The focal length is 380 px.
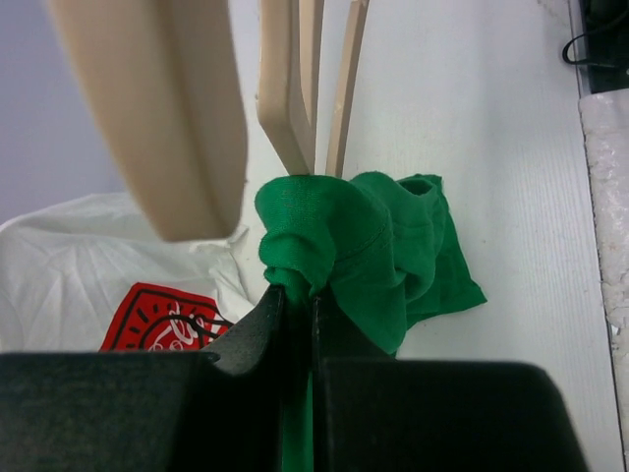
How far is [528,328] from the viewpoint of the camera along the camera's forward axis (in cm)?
42.8

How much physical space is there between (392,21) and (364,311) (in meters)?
0.537

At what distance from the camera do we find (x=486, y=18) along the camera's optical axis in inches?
20.08

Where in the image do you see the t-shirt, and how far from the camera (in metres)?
(364,246), 0.148 metres

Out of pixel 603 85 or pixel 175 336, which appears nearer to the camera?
pixel 603 85

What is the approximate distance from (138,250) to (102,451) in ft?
1.525

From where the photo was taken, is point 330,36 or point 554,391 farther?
point 330,36

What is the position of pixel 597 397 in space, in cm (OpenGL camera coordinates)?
(28.8, -16.5, -39.4)

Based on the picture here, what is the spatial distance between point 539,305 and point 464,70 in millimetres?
315

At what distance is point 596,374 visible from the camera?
0.398m

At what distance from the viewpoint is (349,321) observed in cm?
10.6

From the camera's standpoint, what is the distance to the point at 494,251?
17.90 inches

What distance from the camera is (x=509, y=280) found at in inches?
17.45

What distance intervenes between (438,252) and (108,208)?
39.4 cm

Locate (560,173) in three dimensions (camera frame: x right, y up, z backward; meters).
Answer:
(0.280, 0.076, -0.443)

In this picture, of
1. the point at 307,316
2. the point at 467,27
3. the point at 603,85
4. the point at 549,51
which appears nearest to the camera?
the point at 307,316

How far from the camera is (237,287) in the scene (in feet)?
1.813

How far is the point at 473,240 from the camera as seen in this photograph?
0.466m
